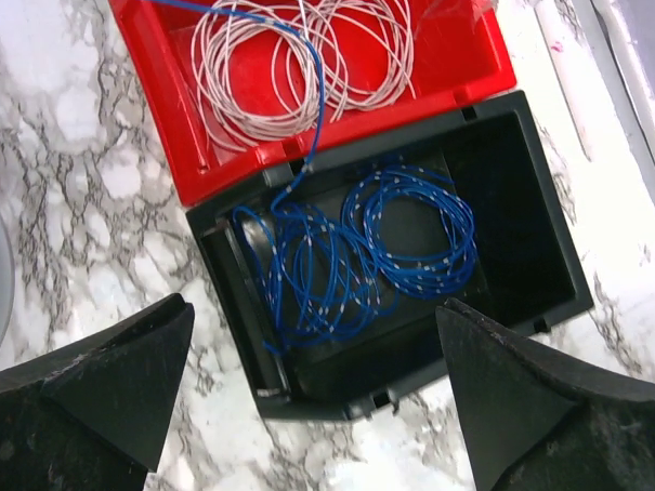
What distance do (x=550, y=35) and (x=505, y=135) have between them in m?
0.14

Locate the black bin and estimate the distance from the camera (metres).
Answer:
[532, 262], 0.236 metres

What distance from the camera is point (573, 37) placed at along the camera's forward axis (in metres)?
0.32

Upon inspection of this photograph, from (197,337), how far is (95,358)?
0.540 feet

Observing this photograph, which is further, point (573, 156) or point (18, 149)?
point (573, 156)

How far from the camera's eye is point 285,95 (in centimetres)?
26.5

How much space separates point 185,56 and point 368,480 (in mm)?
285

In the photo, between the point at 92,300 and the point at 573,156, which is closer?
the point at 92,300

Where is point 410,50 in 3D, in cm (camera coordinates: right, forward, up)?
(5.2, 26.7, 12.3)

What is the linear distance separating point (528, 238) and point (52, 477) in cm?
23.1

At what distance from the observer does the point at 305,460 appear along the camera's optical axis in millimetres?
261

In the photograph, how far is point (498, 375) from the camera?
9.6 centimetres

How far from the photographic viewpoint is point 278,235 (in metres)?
0.26

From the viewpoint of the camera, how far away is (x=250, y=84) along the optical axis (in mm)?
261

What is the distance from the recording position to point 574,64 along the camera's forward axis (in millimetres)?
315

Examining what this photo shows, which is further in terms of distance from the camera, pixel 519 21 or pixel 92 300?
pixel 519 21

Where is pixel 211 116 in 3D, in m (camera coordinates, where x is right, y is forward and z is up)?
(-0.070, 0.257, 0.078)

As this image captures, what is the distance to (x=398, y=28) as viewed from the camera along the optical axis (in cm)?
27.0
